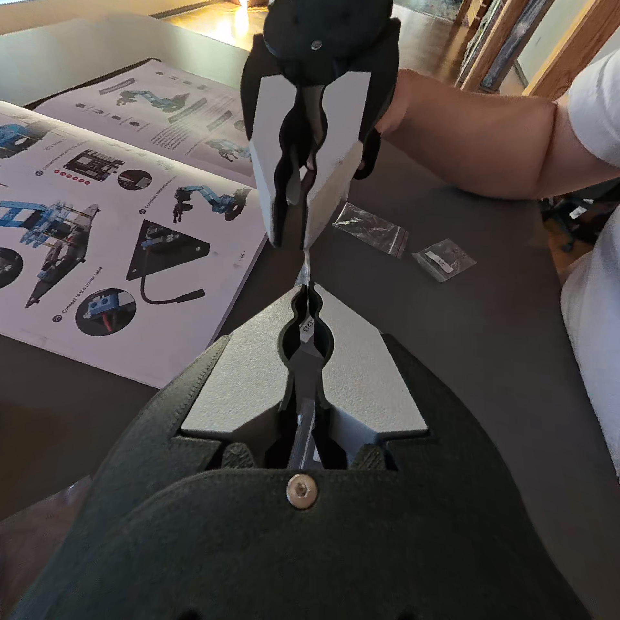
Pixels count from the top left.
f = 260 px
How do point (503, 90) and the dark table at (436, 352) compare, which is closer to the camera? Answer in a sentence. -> The dark table at (436, 352) is in front.
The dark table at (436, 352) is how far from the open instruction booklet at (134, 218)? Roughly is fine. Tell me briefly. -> Approximately 26 cm.
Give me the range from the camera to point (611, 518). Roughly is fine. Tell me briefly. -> Approximately 16 cm.
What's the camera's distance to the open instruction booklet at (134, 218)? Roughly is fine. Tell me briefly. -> Estimated at 20 cm.
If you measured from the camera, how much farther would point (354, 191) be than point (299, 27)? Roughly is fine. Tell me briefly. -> 14 cm.
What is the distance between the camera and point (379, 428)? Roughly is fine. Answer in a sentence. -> The depth is 6 cm.
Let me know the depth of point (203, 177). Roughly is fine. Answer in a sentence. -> I'd say 24 cm.
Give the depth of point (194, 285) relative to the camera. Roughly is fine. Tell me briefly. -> Close to 19 cm.
